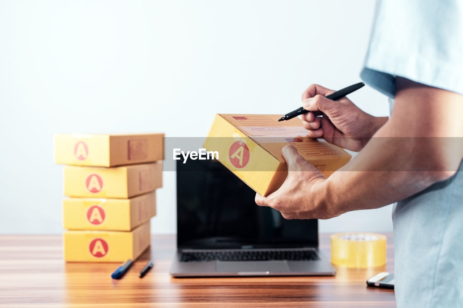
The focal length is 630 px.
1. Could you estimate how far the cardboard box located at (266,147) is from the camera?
roughly 34.0 in
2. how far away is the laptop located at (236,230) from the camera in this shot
roughly 50.4 in
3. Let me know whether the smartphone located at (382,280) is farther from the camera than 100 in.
no
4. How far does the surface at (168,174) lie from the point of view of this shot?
roughly 64.0 in
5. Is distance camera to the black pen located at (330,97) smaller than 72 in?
yes
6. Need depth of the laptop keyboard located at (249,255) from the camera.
roughly 48.0 in
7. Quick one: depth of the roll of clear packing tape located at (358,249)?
roughly 46.0 in
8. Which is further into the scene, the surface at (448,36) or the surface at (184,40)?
the surface at (184,40)
